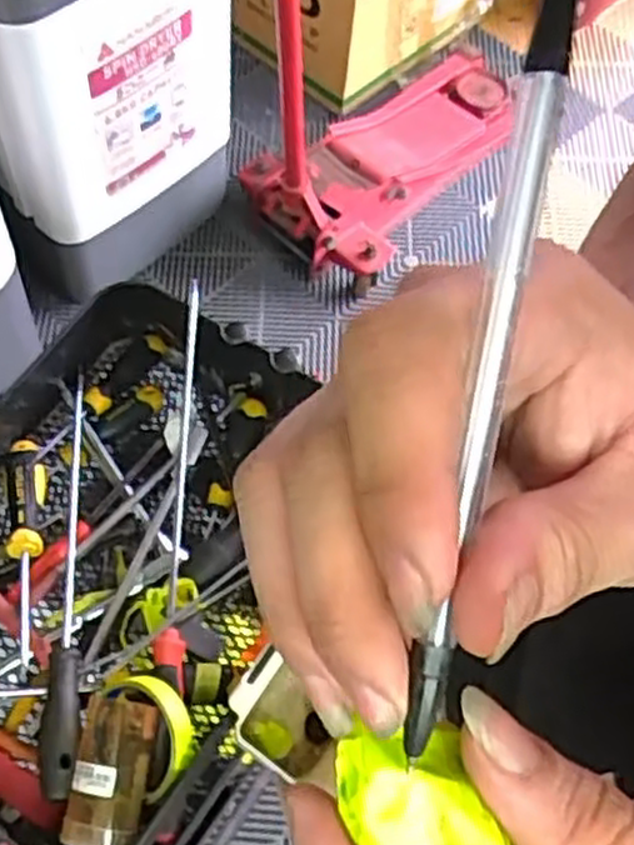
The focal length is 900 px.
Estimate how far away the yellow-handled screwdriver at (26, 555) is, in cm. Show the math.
Edge pixels: (28, 437), (23, 666)
Real span across the line of sight ≈ 18.7 cm
Span in the image = √((28 − 23)² + (666 − 437)²) = 229 px
Distance from the camera = focal length × real span ÷ span in the image = 900 × 18.7 ÷ 229 = 73.5 cm
